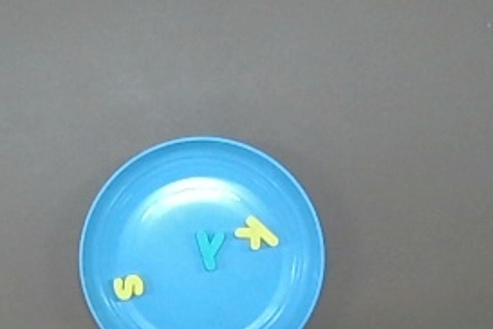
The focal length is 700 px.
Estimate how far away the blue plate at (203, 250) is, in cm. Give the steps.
True span ≈ 19.7 cm
Opposite edges: (80, 259), (324, 259)
Span in the image = 324 − 80 = 244 px
Distance = focal length × true span ÷ span in the image = 700 × 19.7 ÷ 244 = 56.5 cm
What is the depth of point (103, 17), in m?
0.572
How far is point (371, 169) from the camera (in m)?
0.585
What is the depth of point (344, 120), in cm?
58.1
